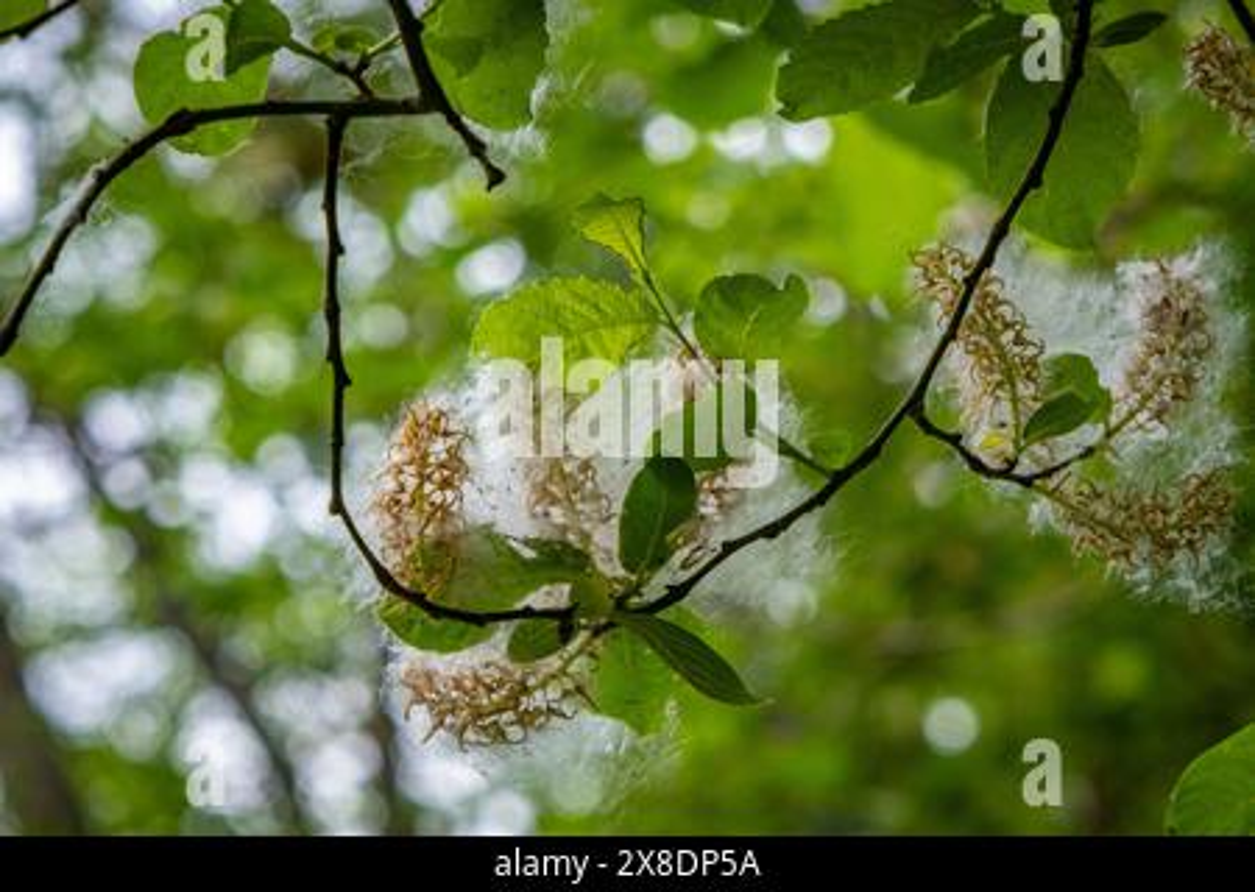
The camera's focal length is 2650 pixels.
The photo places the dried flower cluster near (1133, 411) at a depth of 60.4 cm.
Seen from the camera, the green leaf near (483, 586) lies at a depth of 55.0 cm.
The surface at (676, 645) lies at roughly 55.3 cm from the camera.
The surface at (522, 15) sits 60.7 cm from the camera.
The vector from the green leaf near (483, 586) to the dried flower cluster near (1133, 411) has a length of 15.9 cm.
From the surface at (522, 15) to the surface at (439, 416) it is 9.8 cm.
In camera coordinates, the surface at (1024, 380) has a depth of 59.7 cm.
